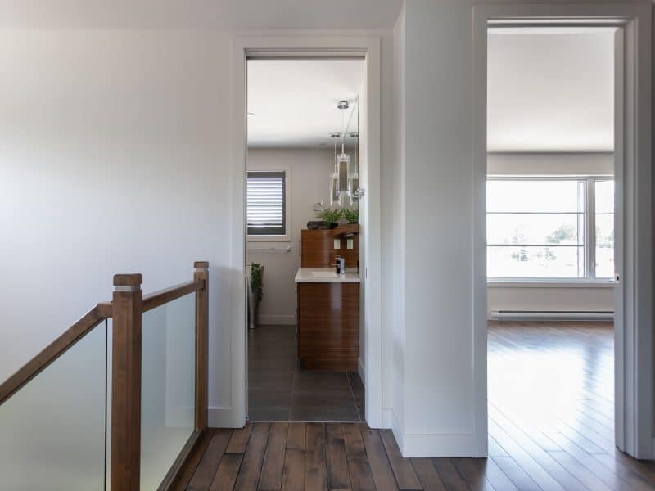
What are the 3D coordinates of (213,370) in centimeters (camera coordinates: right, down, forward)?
(-70, 76, 253)

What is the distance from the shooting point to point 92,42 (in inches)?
99.2

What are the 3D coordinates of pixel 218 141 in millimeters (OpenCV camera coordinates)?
(-667, -632, 2531)

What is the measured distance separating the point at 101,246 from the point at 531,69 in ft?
11.6

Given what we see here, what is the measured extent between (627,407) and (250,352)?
3.29m

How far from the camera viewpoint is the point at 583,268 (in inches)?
256

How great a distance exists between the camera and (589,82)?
12.2 ft

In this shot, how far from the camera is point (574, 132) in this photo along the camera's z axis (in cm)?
544

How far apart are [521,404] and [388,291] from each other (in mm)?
1332

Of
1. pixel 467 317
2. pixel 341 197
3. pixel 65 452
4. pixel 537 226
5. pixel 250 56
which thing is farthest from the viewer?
pixel 537 226

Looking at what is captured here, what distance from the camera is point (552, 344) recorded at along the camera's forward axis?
188 inches

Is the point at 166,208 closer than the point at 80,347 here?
No

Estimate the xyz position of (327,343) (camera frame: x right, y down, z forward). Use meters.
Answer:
(0.00, 0.88, 3.75)

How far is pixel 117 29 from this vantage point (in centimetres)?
250

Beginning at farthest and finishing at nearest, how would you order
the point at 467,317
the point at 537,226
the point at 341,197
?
the point at 537,226, the point at 341,197, the point at 467,317

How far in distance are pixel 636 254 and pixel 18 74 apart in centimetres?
367

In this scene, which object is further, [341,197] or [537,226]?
[537,226]

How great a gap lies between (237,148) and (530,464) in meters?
2.33

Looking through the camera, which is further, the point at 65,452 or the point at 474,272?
the point at 474,272

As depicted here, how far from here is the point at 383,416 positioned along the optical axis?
8.18 feet

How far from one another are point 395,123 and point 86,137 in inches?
74.0

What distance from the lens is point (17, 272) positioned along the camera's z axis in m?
2.52

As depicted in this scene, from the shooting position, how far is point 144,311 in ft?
5.18
